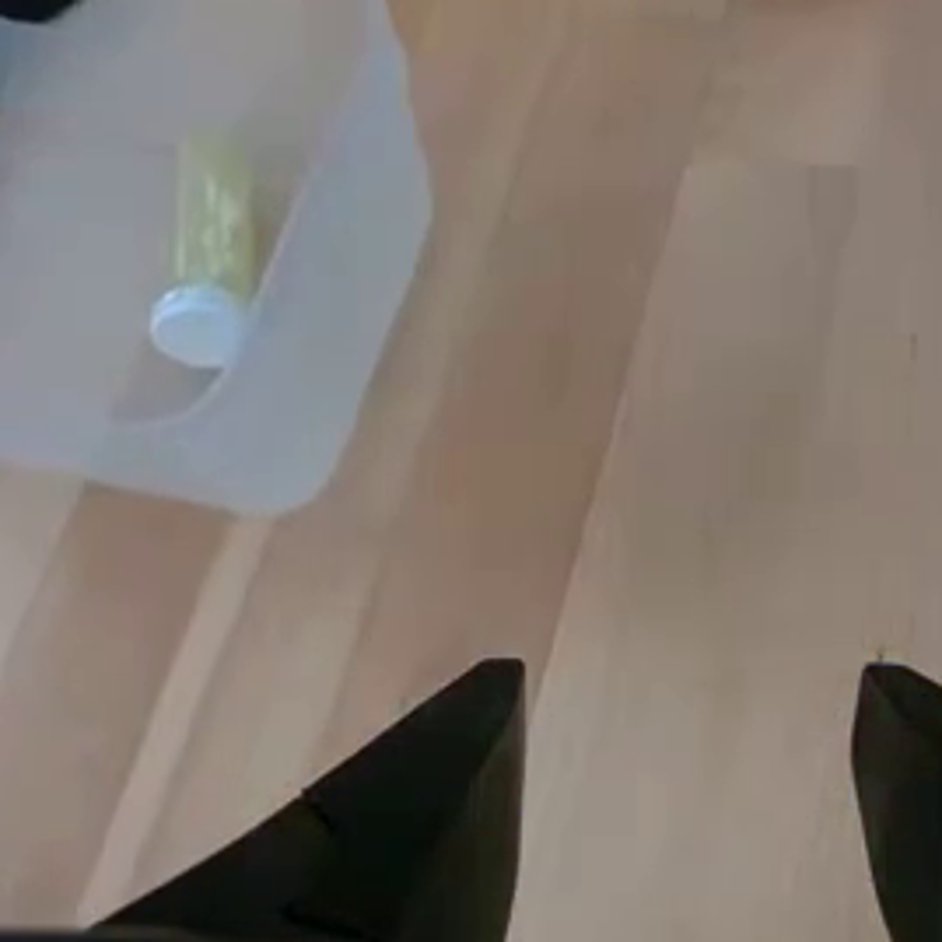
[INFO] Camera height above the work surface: 10 inches.
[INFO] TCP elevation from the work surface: 6 inches.
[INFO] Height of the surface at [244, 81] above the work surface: 1 inch.
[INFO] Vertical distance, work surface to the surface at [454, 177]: 0 inches.
